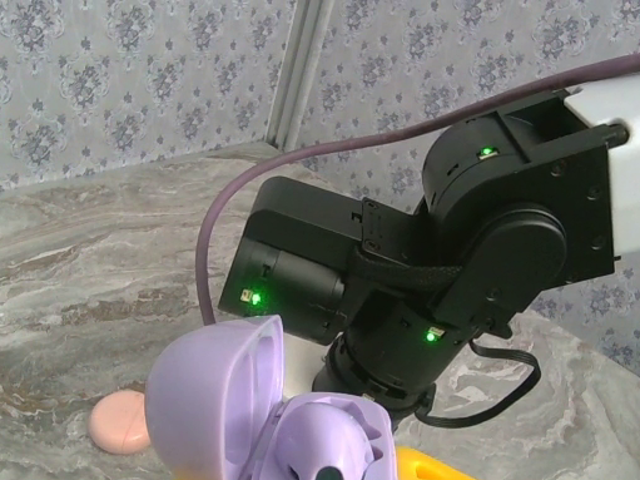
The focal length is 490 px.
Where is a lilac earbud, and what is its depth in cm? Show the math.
Pixel: (323, 451)
Opposite edges: (278, 429), (363, 474)
Apparent size = sqrt((363 - 278)**2 + (474 - 429)**2) = 96 px
Physical size ~ 1.3 cm
Depth = focal length * physical size / apparent size = 490 * 1.3 / 96 = 6.6 cm
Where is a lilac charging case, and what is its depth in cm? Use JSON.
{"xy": [218, 414], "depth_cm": 5.9}
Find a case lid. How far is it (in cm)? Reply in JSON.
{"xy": [216, 382], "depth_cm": 6.1}
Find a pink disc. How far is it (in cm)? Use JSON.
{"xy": [118, 426], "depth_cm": 34.2}
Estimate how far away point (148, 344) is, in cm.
43.3
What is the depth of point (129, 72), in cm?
60.8
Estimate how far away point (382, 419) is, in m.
0.080
